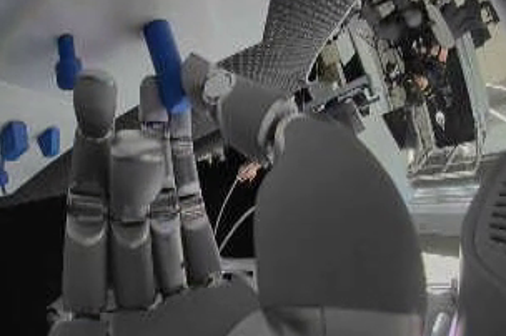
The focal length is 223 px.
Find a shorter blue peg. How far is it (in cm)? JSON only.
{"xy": [65, 58], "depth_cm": 8.2}
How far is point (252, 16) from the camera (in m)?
0.166
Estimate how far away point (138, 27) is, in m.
0.114
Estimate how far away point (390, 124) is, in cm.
254.3
